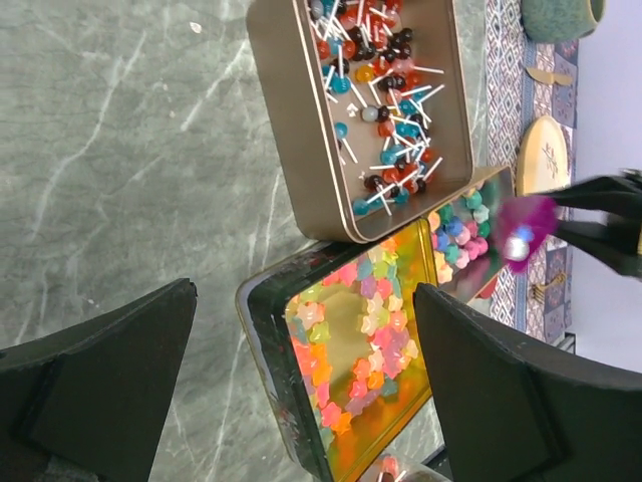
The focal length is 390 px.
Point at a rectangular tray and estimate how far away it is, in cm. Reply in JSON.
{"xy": [315, 276], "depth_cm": 26.0}
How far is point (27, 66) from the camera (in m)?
0.19
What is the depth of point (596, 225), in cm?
39.1
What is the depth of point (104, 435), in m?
0.09
